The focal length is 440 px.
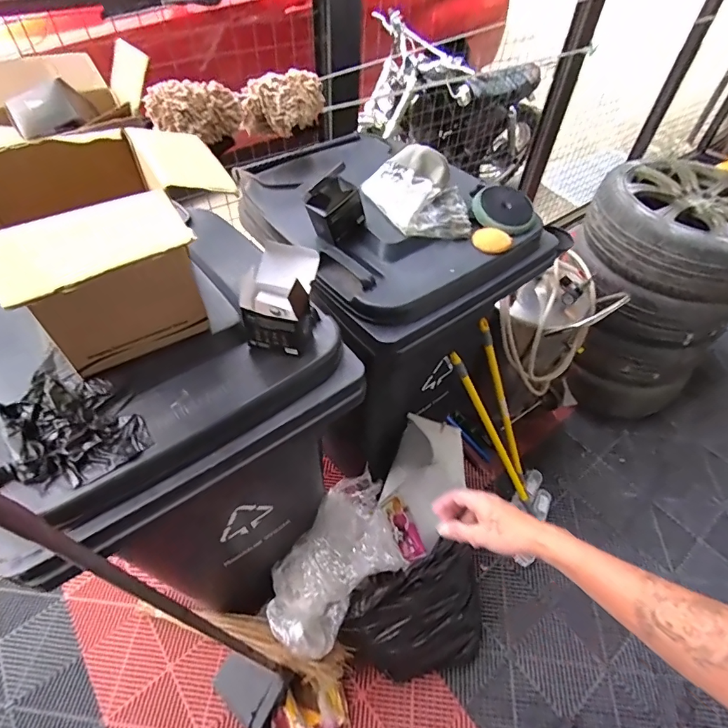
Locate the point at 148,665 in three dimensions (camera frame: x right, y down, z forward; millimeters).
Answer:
(-655, 915, 1327)

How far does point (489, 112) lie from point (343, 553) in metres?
1.903

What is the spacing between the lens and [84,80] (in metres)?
0.737

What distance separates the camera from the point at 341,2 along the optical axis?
1.206 meters

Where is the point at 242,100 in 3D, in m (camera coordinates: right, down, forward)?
(-0.294, -0.637, 1.056)

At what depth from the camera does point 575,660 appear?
4.339ft

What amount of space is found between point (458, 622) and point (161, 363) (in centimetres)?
111.8

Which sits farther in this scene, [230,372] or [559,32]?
[559,32]

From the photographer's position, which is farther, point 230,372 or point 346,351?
point 346,351

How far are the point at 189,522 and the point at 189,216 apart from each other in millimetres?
703

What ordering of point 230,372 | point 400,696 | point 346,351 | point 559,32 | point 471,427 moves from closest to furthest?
point 230,372
point 346,351
point 400,696
point 471,427
point 559,32

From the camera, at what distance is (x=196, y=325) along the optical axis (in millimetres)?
689

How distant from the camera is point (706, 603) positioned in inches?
15.72

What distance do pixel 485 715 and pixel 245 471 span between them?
0.980 meters

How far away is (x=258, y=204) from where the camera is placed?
1039mm

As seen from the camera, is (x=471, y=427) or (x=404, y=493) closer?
(x=404, y=493)

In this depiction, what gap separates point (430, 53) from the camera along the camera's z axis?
2.264 m

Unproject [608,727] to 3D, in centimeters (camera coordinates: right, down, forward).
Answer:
(68.7, 102.2, 123.0)

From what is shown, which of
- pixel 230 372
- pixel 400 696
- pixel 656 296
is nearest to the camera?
pixel 230 372

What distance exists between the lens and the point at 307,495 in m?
1.138

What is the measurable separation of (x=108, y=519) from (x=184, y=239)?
0.380 m

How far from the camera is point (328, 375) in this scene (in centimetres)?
72.8

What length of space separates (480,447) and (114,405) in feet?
4.640
